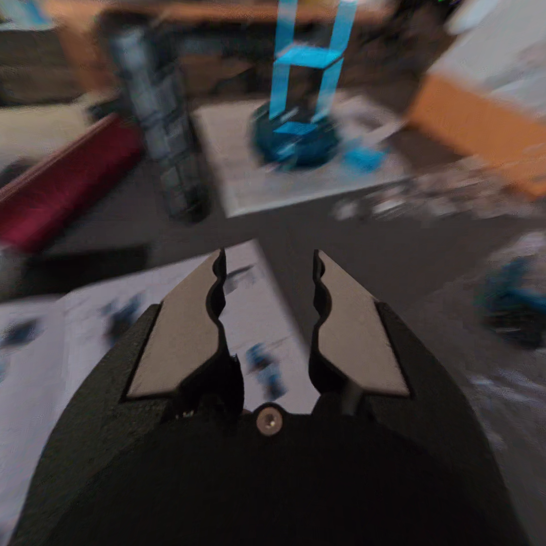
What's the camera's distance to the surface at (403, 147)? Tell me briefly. 0.433 m or so.
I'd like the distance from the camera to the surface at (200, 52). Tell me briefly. Maybe 0.905 m.
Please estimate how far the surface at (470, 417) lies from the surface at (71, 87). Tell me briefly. Looks like 2.978 m.
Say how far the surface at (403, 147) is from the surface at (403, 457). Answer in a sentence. My estimate is 0.523 m.
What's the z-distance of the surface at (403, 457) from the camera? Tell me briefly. 0.046 m, roughly.
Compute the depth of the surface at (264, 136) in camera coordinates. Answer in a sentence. The depth is 0.283 m.
